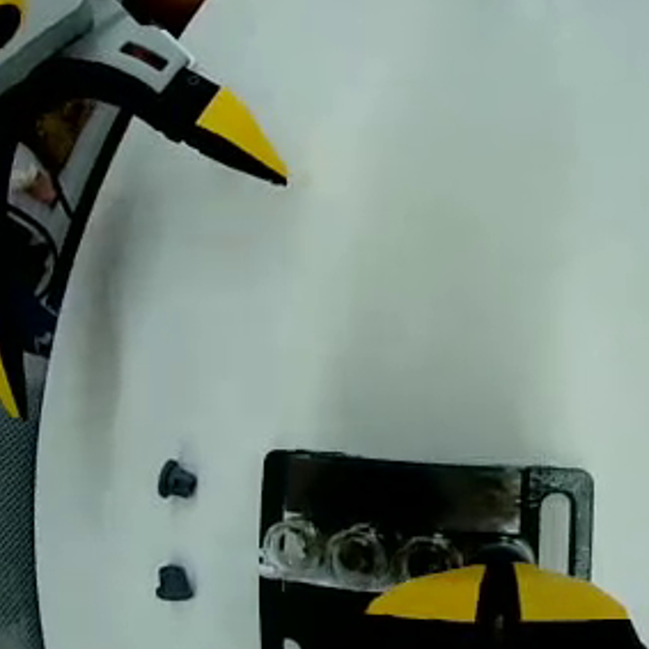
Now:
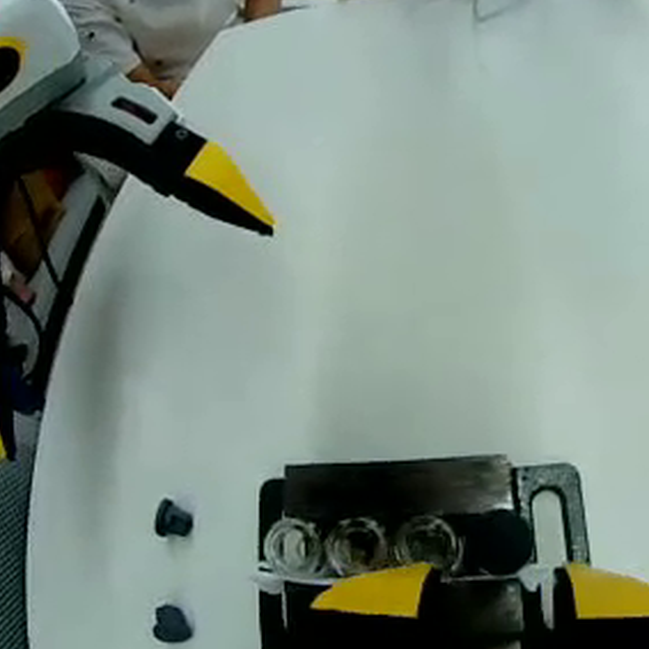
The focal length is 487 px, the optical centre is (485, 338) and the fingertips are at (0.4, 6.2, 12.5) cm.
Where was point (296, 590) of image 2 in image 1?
[301, 587]
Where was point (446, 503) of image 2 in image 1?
[450, 519]
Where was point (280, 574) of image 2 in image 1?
[282, 571]
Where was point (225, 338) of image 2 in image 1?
[236, 291]
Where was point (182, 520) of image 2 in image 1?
[186, 482]
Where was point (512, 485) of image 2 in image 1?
[522, 497]
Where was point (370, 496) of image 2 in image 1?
[372, 502]
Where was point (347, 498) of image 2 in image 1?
[349, 502]
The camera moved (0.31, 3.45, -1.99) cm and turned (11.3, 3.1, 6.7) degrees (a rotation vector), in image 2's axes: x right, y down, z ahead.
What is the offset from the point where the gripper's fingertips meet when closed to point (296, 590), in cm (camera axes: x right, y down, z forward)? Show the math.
In image 1: (301, 587)
Lens distortion: significant, but it mostly cancels in the depth
Without the rotation = (301, 587) rotated by (-11.3, -3.1, -6.7) degrees = (283, 758)
Disparity in y = 758 - 590 = 168 px
Pixels from centre = 758 - 338 = 420 px
Depth = (focal length × move down - pixels from centre × move ahead) / disparity = (487 × 3.45 - 420 × (-1.99)) / 168 = (1680.15 - (-835.8)) / 168 = 2515.95 / 168 = 15.0 cm
Right of the camera ≈ -6.8 cm
Down from the camera ≈ 9.1 cm
From the fingertips = (right, down, depth) - fingertips = (-6.8, 9.1, 15.0) - (0.4, 6.2, 12.5) = (-7.2, 2.9, 2.5) cm
Between the fingers? no
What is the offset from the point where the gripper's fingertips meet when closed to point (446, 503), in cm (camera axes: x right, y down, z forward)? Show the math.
In image 1: (450, 519)
Lens distortion: small
Without the rotation = (450, 519) rotated by (-11.3, -3.1, -6.7) degrees = (448, 645)
Disparity in y = 645 - 503 = 142 px
Pixels from centre = 645 - 338 = 307 px
Depth = (focal length × move down - pixels from centre × move ahead) / disparity = (487 × 3.45 - 307 × (-1.99)) / 142 = (1680.15 - (-610.93)) / 142 = 2291.08 / 142 = 16.1 cm
Right of the camera ≈ -1.4 cm
Down from the camera ≈ 5.7 cm
From the fingertips = (right, down, depth) - fingertips = (-1.4, 5.7, 16.1) - (0.4, 6.2, 12.5) = (-1.8, -0.5, 3.6) cm
Between the fingers? no
